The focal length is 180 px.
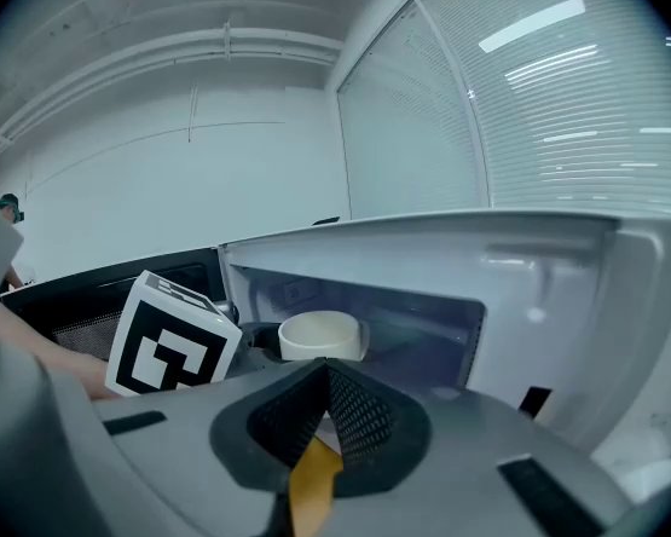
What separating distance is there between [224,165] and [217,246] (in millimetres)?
1646

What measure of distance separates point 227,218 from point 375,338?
5.190 feet

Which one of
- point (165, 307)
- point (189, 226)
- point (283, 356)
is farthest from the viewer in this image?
point (189, 226)

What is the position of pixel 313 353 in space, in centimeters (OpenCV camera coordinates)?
(-1.9, 7.5, 15.1)

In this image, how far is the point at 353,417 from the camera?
3.02 inches

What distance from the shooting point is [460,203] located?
709mm

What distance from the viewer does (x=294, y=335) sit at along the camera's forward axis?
192mm

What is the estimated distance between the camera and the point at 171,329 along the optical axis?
0.241ft

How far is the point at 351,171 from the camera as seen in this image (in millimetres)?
1465

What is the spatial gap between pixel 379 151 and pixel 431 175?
0.487 meters

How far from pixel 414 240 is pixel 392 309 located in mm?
369

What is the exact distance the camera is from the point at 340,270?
0.101 m

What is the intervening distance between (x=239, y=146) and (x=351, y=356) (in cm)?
194.4

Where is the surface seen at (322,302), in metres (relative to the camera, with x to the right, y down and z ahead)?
(-0.032, 0.082, 0.430)

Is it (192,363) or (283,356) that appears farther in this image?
(283,356)

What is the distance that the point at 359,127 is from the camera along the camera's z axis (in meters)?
1.243

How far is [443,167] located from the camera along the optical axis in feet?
2.434

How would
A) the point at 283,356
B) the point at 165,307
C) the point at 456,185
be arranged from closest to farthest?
the point at 165,307 < the point at 283,356 < the point at 456,185

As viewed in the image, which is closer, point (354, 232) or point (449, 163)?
point (354, 232)

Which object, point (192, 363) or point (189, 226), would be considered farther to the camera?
point (189, 226)

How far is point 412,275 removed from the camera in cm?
7.5

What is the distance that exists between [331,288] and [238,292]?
234 millimetres

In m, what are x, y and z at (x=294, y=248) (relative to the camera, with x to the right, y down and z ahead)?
(-0.028, -0.014, 0.124)
